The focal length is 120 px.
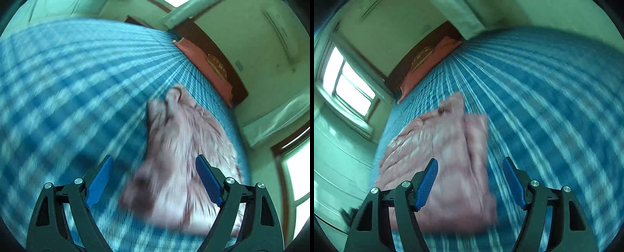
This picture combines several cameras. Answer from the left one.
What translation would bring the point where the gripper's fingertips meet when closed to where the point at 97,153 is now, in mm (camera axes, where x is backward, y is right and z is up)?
(-15, -76, -2)

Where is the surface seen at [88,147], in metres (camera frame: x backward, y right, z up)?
(-0.140, -0.087, -0.028)

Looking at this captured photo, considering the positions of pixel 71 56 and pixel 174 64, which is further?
pixel 174 64

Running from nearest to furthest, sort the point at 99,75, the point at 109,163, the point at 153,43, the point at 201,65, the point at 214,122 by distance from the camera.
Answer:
the point at 109,163
the point at 99,75
the point at 214,122
the point at 153,43
the point at 201,65

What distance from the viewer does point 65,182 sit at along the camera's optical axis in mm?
99

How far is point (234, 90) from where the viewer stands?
1551 mm

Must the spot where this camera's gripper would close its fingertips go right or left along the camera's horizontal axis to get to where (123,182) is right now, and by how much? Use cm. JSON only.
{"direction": "left", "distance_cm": 4.4}

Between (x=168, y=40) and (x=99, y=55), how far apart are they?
0.973 m

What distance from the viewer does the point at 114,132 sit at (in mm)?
178

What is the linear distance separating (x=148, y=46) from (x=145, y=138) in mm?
468

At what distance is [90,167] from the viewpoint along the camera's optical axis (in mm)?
130

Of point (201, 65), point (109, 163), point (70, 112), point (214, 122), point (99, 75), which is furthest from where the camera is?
point (201, 65)

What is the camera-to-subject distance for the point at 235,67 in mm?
1430

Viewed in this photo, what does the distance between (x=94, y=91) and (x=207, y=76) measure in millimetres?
1313

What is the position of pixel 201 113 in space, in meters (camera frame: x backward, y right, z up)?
(-0.334, 0.136, 0.037)

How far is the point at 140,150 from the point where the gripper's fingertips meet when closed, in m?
0.068

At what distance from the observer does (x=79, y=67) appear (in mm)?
177

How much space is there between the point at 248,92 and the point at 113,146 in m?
2.283

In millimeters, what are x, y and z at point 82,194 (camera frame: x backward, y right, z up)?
(-58, -46, -44)

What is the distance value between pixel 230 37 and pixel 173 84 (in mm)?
1815

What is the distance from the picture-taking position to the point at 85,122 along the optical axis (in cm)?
15.1

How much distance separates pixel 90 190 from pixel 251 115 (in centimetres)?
193.8

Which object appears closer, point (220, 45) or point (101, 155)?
point (101, 155)

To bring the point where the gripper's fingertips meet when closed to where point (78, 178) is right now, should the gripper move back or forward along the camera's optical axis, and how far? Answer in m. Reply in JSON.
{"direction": "back", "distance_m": 0.062}

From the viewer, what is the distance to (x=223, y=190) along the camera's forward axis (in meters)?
0.064

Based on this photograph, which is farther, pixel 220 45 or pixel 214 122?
pixel 220 45

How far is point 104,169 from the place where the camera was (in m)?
0.091
